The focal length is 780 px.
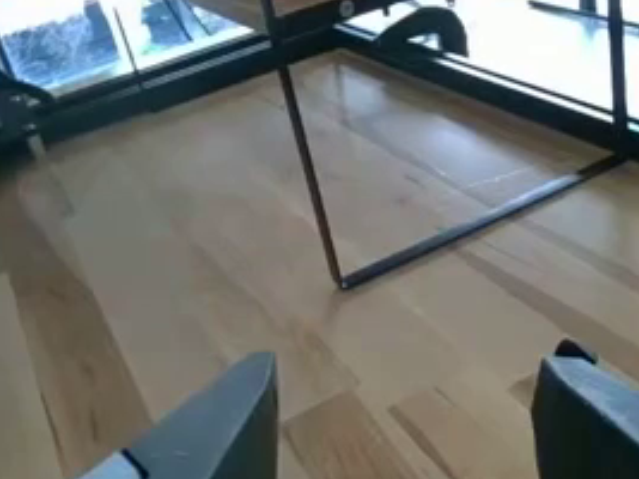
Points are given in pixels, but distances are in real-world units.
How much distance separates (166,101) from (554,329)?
1.658ft

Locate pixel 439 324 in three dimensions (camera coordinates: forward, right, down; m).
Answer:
(0.374, 0.058, 0.041)

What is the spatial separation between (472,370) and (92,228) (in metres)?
0.313

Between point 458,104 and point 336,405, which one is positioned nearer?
point 336,405

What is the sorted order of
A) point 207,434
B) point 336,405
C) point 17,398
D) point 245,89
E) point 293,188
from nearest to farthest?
1. point 207,434
2. point 336,405
3. point 17,398
4. point 293,188
5. point 245,89

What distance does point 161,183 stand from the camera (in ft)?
1.938

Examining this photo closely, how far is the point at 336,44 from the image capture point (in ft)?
2.701

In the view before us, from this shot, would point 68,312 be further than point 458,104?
No

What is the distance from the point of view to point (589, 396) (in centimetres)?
8.6

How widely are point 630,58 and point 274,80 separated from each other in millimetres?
2640

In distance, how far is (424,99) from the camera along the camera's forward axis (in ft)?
2.105

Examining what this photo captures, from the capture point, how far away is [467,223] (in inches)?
17.79

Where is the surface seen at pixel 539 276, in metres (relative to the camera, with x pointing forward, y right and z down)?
(0.393, 0.112, 0.019)

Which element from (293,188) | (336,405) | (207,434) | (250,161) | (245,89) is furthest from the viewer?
(245,89)

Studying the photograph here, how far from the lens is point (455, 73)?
642 mm

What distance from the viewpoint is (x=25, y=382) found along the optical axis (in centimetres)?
40.0

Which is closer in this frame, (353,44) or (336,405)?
(336,405)

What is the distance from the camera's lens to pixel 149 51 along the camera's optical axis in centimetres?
83.3

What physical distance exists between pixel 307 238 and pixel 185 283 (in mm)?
78

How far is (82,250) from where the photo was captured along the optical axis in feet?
1.706

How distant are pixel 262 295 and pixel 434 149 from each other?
190 mm

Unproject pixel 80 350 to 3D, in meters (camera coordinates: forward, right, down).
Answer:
(0.417, -0.128, 0.059)

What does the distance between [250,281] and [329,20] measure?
159 mm
